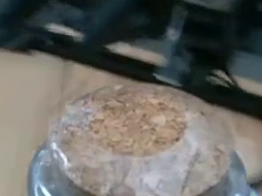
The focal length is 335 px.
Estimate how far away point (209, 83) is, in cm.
73.5
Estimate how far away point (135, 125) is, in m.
0.067
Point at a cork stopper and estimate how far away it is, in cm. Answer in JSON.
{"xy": [134, 159], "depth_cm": 6.1}
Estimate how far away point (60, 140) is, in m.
0.065
